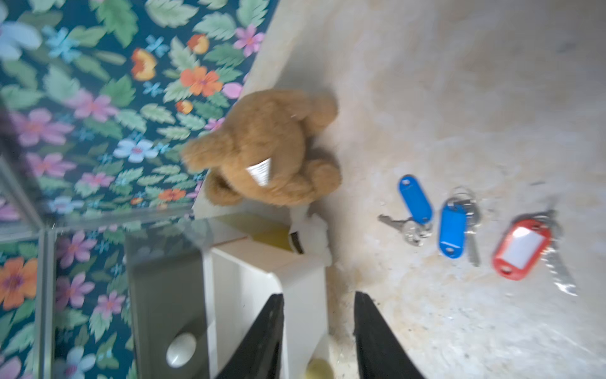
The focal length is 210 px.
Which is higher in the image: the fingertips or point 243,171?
Point 243,171
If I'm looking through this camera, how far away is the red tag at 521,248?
16.3cm
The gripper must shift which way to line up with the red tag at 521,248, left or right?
Right
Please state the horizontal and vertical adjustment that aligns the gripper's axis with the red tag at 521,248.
Right by 16.0cm, then down by 2.6cm
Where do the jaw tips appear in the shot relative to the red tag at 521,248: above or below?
Below
